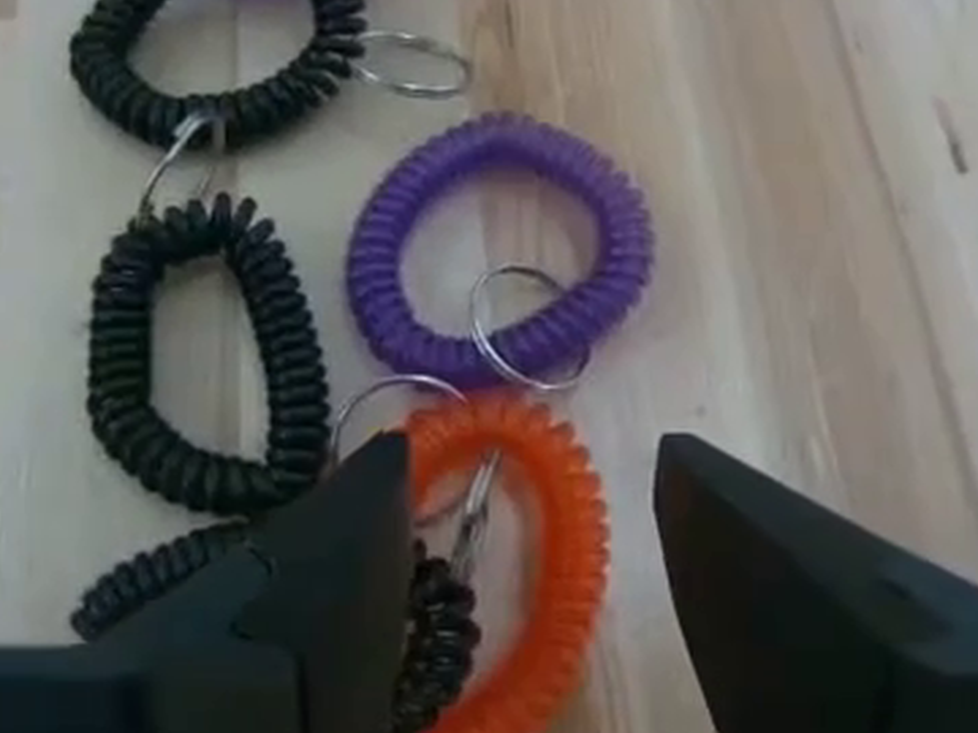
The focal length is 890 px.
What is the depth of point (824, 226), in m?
0.163
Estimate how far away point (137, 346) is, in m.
0.147
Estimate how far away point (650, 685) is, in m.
0.134
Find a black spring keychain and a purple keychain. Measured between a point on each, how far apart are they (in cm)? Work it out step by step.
Black spring keychain: pixel (221, 484), depth ≈ 13.9 cm
Purple keychain: pixel (536, 346), depth ≈ 14.8 cm
Difference across the image ≈ 5.5 cm
Depth difference = 14.8 - 13.9 = 0.9 cm
Straight-line distance = sqrt(difference across the image^2 + depth difference^2) = sqrt(5.5^2 + 0.9^2) = 5.6 cm
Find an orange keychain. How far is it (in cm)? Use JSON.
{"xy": [457, 430], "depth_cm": 14.1}
